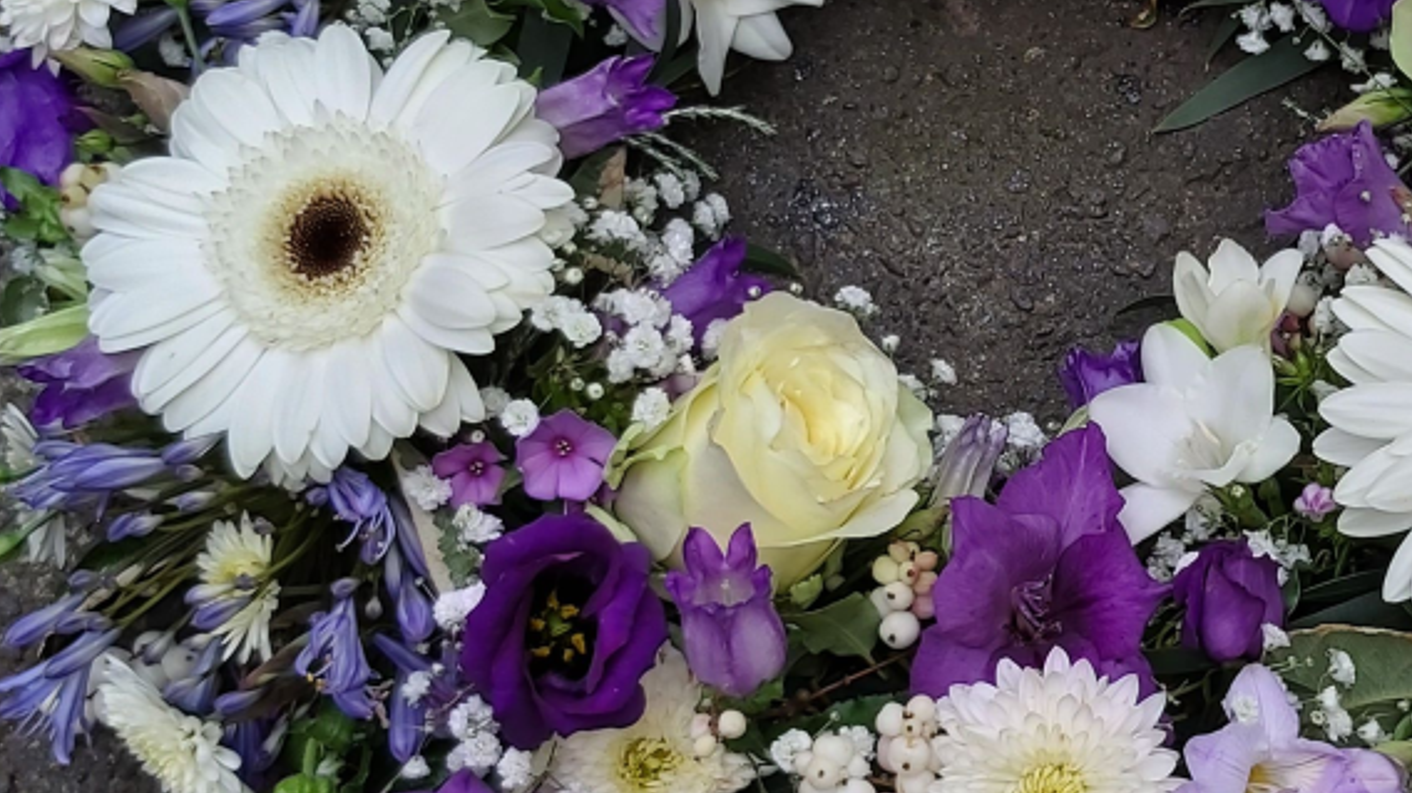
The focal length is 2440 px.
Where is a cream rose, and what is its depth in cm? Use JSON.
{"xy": [784, 443], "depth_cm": 46.1}
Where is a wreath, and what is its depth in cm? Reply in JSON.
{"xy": [1251, 520], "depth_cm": 48.9}
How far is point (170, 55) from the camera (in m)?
0.488
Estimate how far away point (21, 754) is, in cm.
52.5
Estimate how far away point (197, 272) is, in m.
0.458
